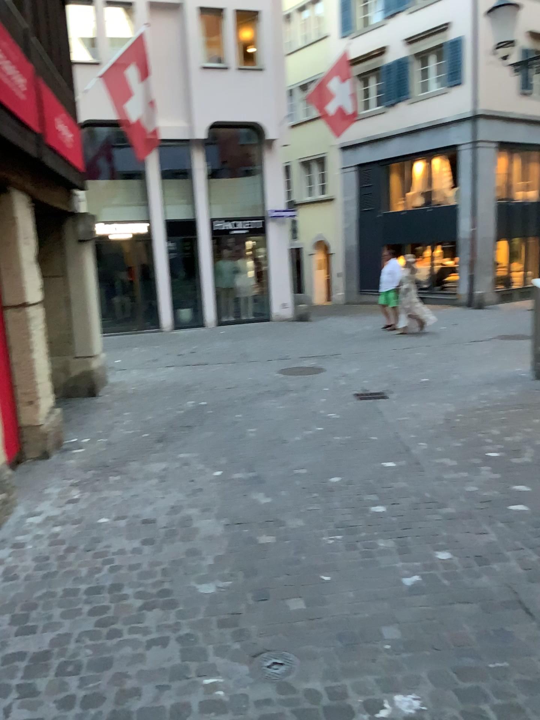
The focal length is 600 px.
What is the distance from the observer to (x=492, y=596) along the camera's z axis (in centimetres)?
261

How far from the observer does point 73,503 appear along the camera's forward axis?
387 cm

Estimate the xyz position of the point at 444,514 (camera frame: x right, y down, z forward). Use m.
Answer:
(1.03, 0.95, 3.49)

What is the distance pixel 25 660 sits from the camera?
2.24 meters

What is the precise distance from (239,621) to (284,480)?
170cm

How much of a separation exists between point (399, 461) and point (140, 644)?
262cm

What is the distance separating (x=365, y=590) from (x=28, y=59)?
4248 millimetres

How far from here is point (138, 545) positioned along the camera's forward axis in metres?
3.21

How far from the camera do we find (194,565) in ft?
9.72

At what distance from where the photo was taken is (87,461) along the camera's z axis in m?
4.74

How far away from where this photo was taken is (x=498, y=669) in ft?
6.95

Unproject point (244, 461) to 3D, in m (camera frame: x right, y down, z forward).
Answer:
(-0.19, 0.84, 4.59)

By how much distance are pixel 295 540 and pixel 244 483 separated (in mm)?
954

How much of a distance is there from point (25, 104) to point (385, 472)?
12.0 feet

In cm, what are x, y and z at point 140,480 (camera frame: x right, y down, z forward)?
(-91, 92, 424)

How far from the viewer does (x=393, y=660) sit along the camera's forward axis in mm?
2188

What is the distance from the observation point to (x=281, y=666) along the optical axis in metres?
2.19
